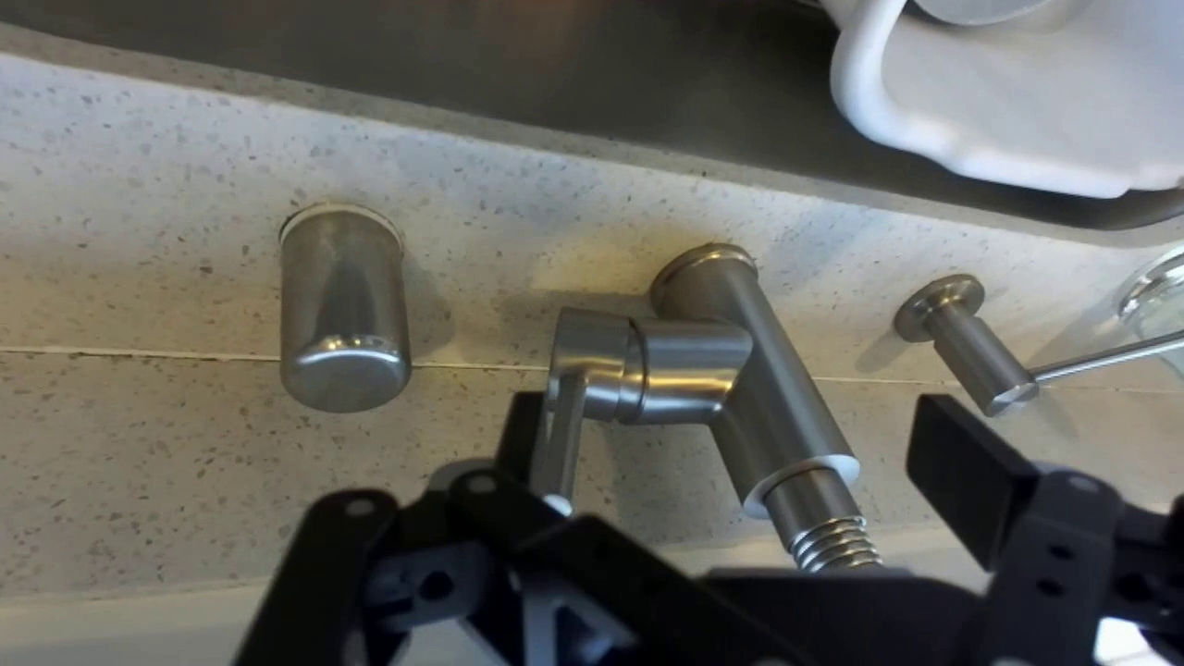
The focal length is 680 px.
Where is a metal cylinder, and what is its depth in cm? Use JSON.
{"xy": [343, 303], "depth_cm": 22.8}
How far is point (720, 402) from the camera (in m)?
0.270
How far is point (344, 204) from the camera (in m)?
0.251
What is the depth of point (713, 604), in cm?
7.7
